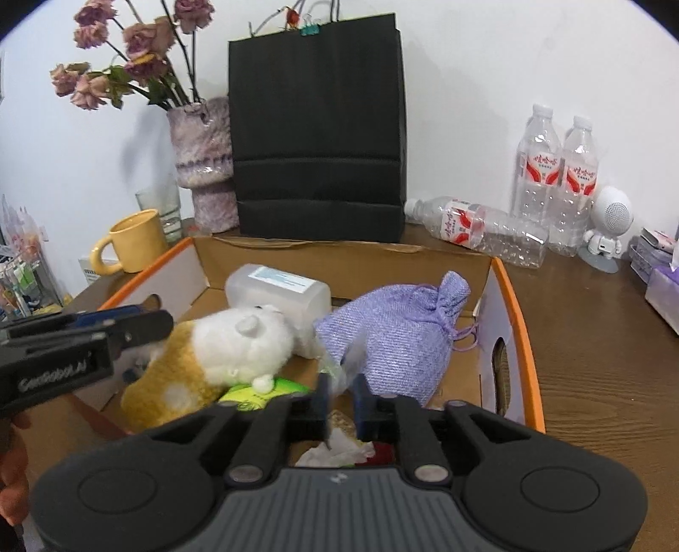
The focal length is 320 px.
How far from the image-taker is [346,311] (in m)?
0.210

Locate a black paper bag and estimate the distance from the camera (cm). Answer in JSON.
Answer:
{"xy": [316, 128], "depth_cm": 37.1}

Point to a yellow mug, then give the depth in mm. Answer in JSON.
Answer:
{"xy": [136, 242], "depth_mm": 412}

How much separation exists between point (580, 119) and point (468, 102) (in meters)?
0.179

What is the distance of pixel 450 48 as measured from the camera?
33.3 cm

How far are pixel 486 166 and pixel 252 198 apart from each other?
374 millimetres

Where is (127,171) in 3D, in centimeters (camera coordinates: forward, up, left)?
(63.9, 35.7, 56.2)

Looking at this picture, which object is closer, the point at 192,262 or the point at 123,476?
the point at 123,476

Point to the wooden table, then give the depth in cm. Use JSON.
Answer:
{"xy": [594, 361], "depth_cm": 23.5}

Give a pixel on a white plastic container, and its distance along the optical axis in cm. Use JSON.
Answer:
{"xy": [278, 289], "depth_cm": 24.2}

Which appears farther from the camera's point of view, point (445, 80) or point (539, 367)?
point (445, 80)

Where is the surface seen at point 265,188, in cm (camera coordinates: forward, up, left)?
(43.8, 17.6, 11.2)

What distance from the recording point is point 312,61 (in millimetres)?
320

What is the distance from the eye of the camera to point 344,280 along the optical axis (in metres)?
0.311

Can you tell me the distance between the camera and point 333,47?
11.90 inches

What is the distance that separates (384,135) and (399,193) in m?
0.080

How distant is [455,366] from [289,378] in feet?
0.456

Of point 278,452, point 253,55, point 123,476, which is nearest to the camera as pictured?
point 123,476

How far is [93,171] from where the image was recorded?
0.672 metres

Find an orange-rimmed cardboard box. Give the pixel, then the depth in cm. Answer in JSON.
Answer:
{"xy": [522, 340], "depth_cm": 16.9}

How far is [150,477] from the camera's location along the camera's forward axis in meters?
0.048

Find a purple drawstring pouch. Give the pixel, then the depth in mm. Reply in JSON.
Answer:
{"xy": [399, 336], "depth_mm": 211}

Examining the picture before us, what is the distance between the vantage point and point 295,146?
15.51 inches
